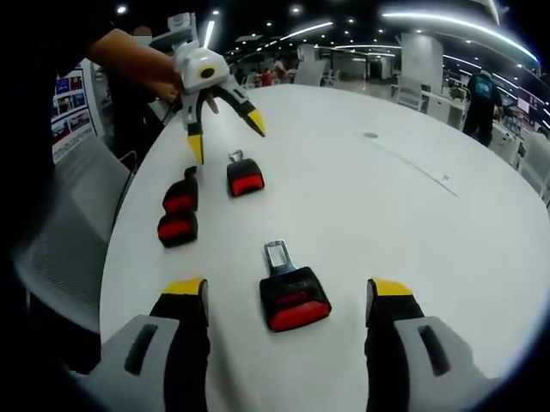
In this image, the depth of the spot at pixel [412, 220] is roughly 19.5 centimetres.
In this image, the depth of the spot at pixel [401, 197] is roughly 23.0 centimetres.
In this image, the depth of the spot at pixel [174, 252] is roughly 19.6 centimetres.
In this image, the depth of the spot at pixel [369, 75] is roughly 387.5 centimetres.
